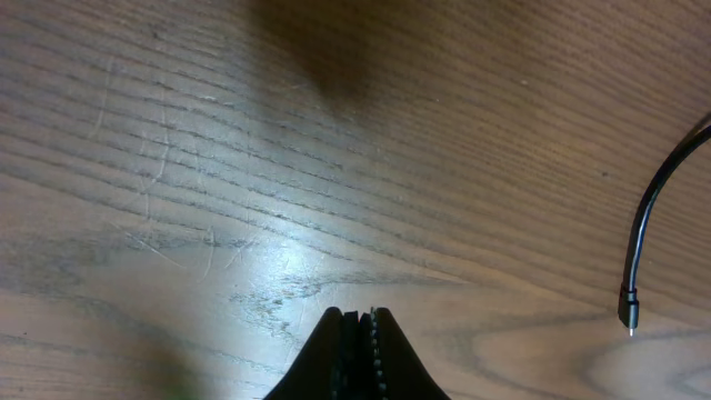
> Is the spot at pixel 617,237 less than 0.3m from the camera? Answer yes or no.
yes
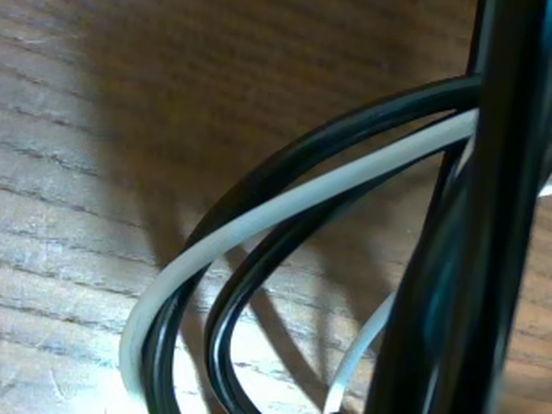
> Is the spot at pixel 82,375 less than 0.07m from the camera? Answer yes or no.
no
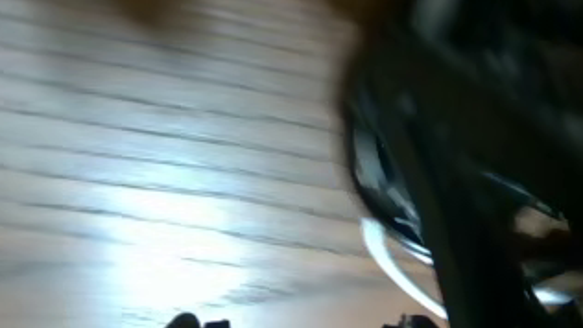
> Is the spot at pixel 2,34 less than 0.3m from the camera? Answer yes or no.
yes
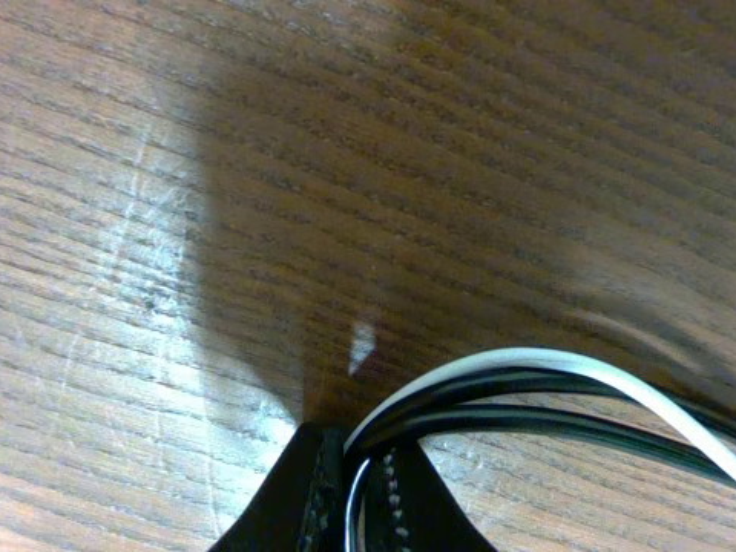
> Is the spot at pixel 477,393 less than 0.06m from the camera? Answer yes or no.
no
